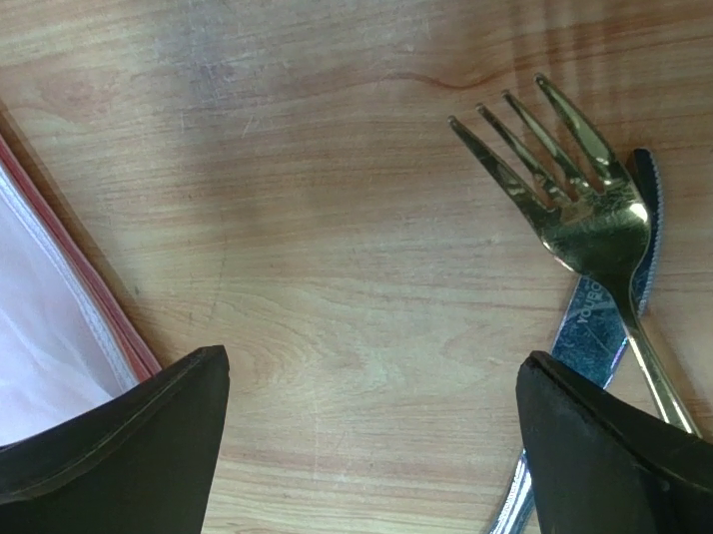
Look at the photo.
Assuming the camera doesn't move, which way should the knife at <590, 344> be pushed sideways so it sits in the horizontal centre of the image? left
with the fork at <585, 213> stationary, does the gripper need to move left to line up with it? No
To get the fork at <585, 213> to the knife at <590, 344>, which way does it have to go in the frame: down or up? down
